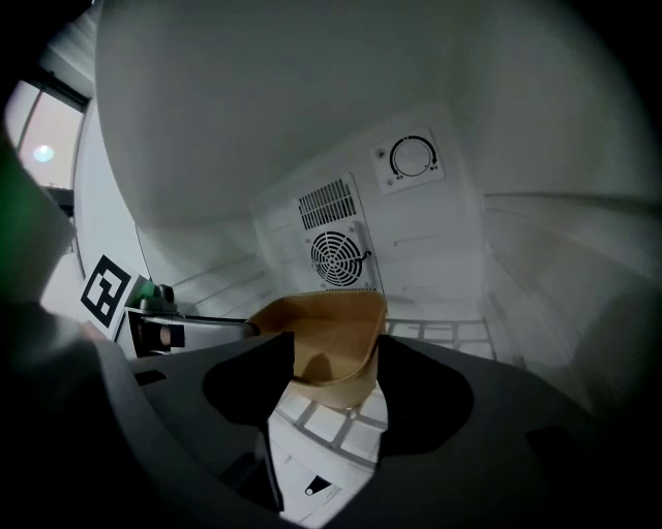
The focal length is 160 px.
Q1. please estimate depth for the surface at column 249, row 141
In centimeters, please. Digits only.
A1. 11.1

Q2. Can you tell how far the surface at column 393, row 255 is from the camera? In centimeters, please. Digits only.
A2. 17.5

Q3. depth from camera for the surface at column 333, row 298
In centimeters, please. Digits only.
A3. 15.1

Q4. Looking at this photo, what's the depth of the surface at column 254, row 182? In centimeters, please. Digits only.
A4. 19.9

Q5. Tell me how far it is between the surface at column 477, row 290 and the surface at column 333, row 298. In centimeters, please. Digits only.
A5. 15.4

